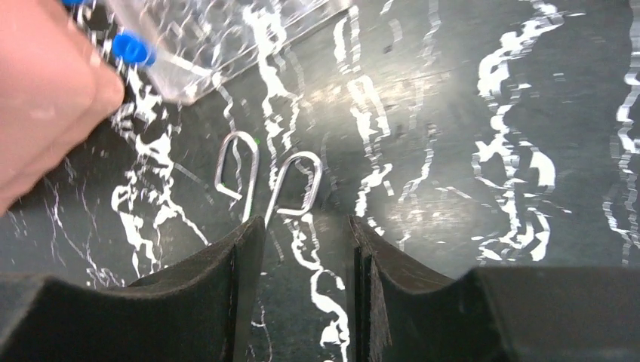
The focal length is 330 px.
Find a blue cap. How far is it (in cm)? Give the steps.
Pixel: (132, 49)
Endpoints: (124, 62), (141, 40)
Size in pixels = √((141 − 124)² + (62 − 40)²) = 28 px
Real size ≈ 1.3 cm
Depth = focal length × real size / size in pixels = 330 × 1.3 / 28 = 15.3 cm
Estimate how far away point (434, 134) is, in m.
0.227
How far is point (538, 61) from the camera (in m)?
0.214
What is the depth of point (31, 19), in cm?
17.3
